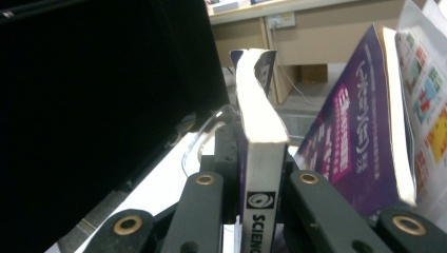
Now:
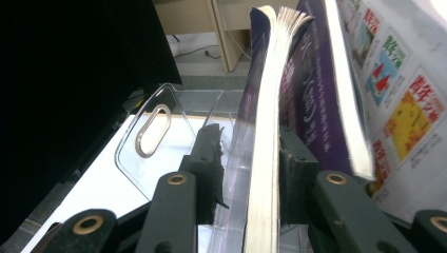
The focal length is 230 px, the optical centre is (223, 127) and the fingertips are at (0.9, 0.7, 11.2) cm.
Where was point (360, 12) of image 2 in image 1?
[413, 49]
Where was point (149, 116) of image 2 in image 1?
[207, 135]
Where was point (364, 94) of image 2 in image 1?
[411, 116]
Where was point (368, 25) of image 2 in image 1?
[418, 60]
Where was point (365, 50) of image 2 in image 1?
[414, 79]
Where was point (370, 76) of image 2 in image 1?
[417, 100]
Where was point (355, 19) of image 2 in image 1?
[409, 55]
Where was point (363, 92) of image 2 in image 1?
[410, 114]
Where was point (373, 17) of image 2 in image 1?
[422, 52]
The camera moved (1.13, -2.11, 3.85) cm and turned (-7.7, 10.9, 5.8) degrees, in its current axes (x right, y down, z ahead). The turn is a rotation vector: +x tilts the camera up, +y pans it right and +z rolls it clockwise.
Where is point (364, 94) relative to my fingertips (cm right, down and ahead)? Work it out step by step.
Match in image 1: (411, 116)
Lens distortion: small
Corrected for the turn = (411, 116) rotated by (7.7, -10.9, -5.8) degrees = (347, 73)
Parallax in y = 73 - 94 = -21 px
Pixels from centre = 73 - 127 = -54 px
Depth = (focal length * move down - pixels from centre * move ahead) / parallax = (230 * (-2.11) - (-54) * 3.85) / (-21) = (-485.3 - (-207.9)) / (-21) = -277.4 / (-21) = 13.2 cm
Right of the camera = (x - centre x) * depth / focal length = (364 - 223) * 13.2 / 230 = 8.1 cm
Down from the camera = (y - centre y) * depth / focal length = (94 - 127) * 13.2 / 230 = -1.9 cm
Offset = (right, down, depth) - fingertips = (8.1, -1.9, 13.2) - (0.9, 0.7, 11.2) = (7.2, -2.6, 2.0) cm
If I closed now, would that point be between the fingertips? no
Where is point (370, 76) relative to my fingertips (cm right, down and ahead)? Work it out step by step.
Match in image 1: (417, 100)
Lens distortion: small
Corrected for the turn = (417, 100) rotated by (7.7, -10.9, -5.8) degrees = (351, 58)
Parallax in x = 351 - 370 = -19 px
Pixels from centre = 351 - 223 = 128 px
Depth = (focal length * move right - pixels from centre * move ahead) / parallax = (230 * 1.13 - 128 * 3.85) / (-19) = (259.9 - 492.8) / (-19) = -232.9 / (-19) = 12.3 cm
Right of the camera = (x - centre x) * depth / focal length = (370 - 223) * 12.3 / 230 = 7.9 cm
Down from the camera = (y - centre y) * depth / focal length = (76 - 127) * 12.3 / 230 = -2.7 cm
Offset = (right, down, depth) - fingertips = (7.9, -2.7, 12.3) - (0.9, 0.7, 11.2) = (7.0, -3.4, 1.1) cm
If I closed now, would that point be between the fingertips? no
